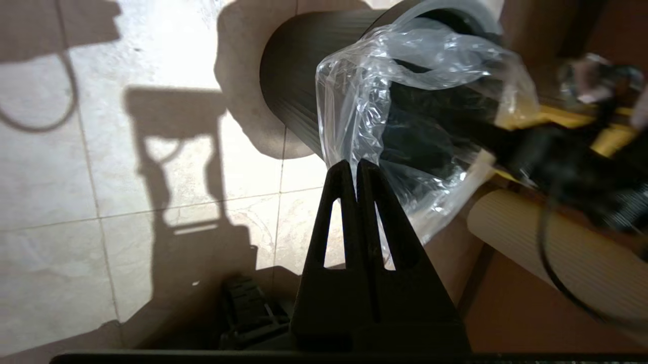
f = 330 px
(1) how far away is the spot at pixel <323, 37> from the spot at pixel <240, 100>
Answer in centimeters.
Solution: That's roughly 20.0 cm.
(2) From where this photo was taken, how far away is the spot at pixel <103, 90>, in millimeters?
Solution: 451 mm.
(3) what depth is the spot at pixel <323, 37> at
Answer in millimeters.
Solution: I'd estimate 408 mm.
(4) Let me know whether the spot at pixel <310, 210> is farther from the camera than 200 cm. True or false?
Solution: False
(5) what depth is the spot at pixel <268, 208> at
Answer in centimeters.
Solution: Roughly 66.4 cm from the viewpoint.
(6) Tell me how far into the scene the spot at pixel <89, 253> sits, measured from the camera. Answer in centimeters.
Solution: I'd say 53.4 cm.
